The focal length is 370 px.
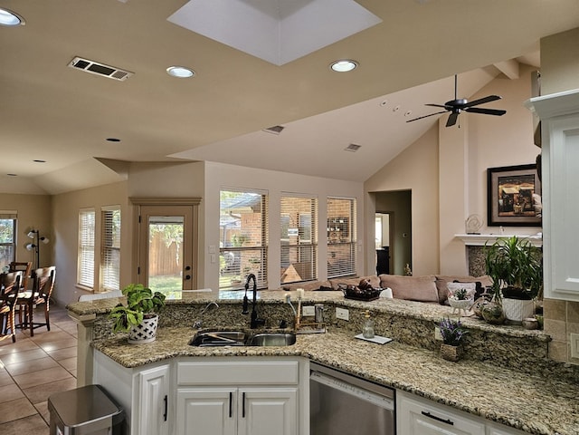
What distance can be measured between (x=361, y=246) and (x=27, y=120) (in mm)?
6556

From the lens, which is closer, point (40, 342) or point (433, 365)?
point (433, 365)

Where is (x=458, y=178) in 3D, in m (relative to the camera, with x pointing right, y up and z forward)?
(3.30, 0.77, 7.25)

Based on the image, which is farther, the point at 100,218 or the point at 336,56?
the point at 100,218

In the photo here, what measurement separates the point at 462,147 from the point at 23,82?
22.9ft

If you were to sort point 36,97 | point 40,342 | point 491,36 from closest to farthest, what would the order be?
point 491,36 → point 36,97 → point 40,342

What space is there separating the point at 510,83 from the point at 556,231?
6.56m

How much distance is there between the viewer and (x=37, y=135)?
13.6 feet

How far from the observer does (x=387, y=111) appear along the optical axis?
6.35 meters

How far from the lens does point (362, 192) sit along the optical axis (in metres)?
8.55

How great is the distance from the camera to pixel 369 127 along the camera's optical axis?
21.5 feet

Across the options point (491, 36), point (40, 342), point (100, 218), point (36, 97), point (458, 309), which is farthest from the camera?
point (100, 218)

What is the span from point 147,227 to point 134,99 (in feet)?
10.2

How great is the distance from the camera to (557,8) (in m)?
1.63

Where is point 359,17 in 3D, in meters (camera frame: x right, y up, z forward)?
(0.34, 0.97, 1.80)

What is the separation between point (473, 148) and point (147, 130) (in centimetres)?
613

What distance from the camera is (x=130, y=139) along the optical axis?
4.17 meters

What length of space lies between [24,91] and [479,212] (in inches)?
285

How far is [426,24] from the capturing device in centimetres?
175

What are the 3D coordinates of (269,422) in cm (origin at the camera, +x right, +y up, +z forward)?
(-12, -120, 218)

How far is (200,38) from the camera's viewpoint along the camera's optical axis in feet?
6.24

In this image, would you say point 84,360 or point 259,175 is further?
point 259,175

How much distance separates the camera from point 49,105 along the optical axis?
3.04m
